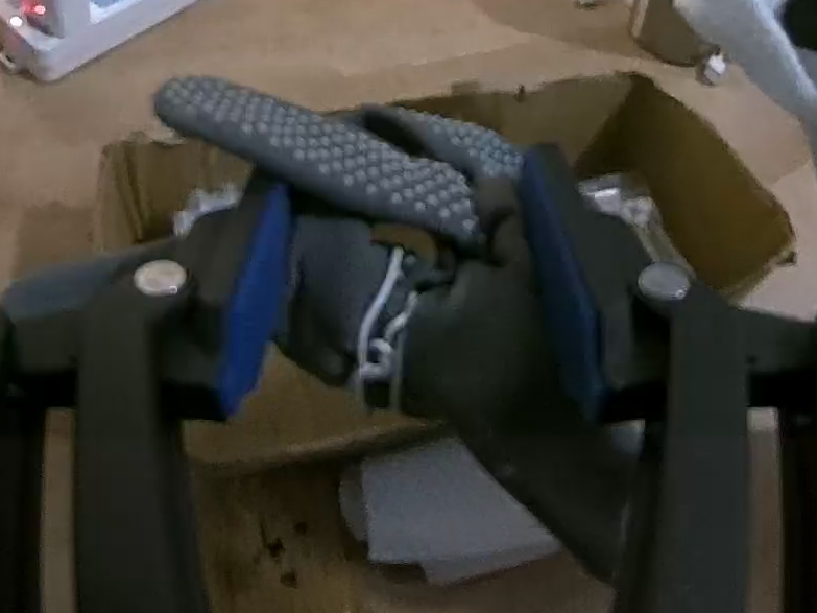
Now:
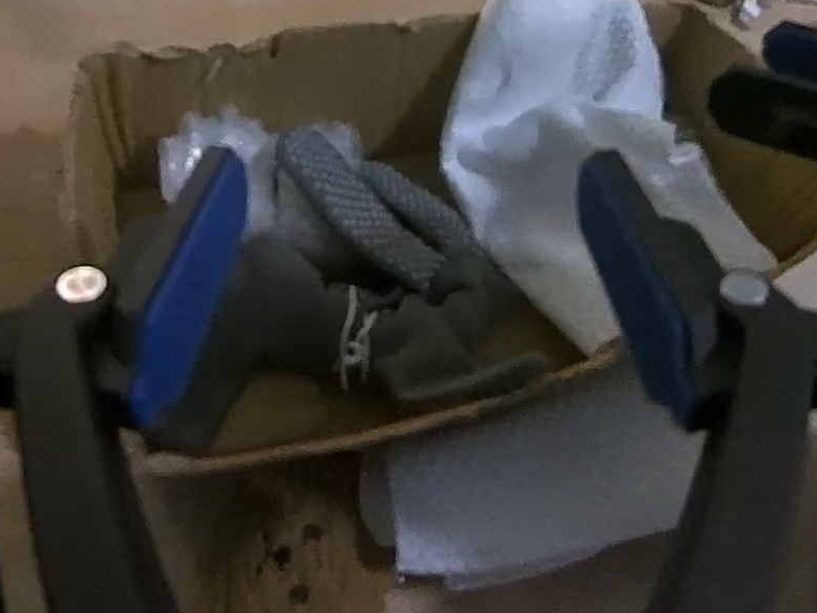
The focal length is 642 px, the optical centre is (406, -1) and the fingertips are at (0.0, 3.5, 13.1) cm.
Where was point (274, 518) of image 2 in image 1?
[269, 515]
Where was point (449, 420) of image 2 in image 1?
[416, 431]
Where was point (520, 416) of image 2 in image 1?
[478, 426]
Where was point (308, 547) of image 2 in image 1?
[297, 540]
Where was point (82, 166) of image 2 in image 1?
[108, 234]
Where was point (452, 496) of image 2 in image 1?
[418, 497]
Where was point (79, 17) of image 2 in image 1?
[97, 104]
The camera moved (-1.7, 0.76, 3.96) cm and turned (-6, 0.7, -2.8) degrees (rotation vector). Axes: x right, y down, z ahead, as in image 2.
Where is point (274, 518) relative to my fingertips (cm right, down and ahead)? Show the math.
Match in image 1: (269, 515)
Lens distortion: too large to triangulate
Estimated depth ≈ 12.1 cm
Right of the camera ≈ -3.4 cm
Down from the camera ≈ 13.2 cm
Offset = (right, down, depth) - fingertips = (-3.4, 13.2, 12.1) - (0.0, 3.5, 13.1) = (-3.4, 9.7, -1.0) cm
Between the fingers? no
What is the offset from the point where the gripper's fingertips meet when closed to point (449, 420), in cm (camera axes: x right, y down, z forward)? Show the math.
Match in image 1: (416, 431)
Lens distortion: too large to triangulate
Estimated depth ≈ 12.1 cm
Right of the camera ≈ 0.9 cm
Down from the camera ≈ 9.4 cm
Offset = (right, down, depth) - fingertips = (0.9, 9.4, 12.1) - (0.0, 3.5, 13.1) = (0.9, 5.9, -1.0) cm
Between the fingers? no
